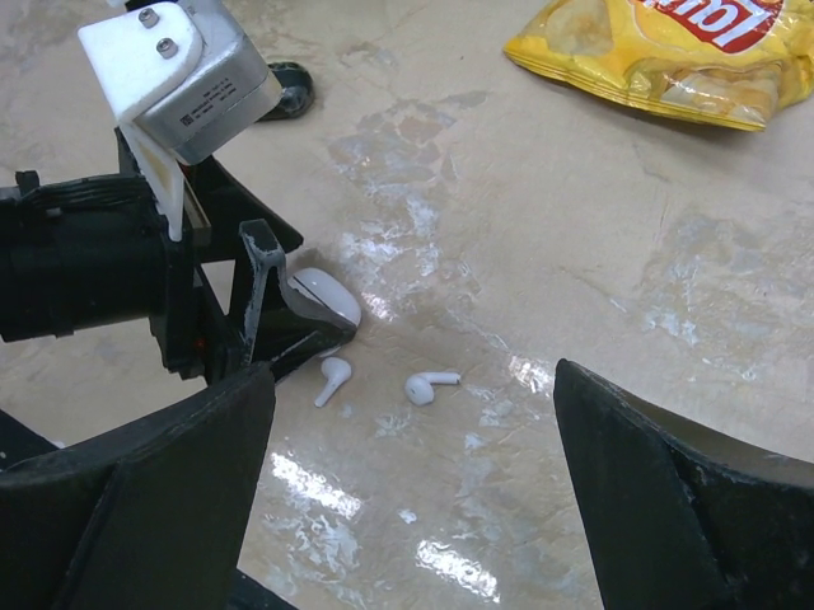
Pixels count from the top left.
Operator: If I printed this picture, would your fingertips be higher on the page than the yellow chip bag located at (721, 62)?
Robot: no
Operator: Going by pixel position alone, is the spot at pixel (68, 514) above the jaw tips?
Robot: no
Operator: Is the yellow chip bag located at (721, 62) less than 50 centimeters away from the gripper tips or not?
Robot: yes
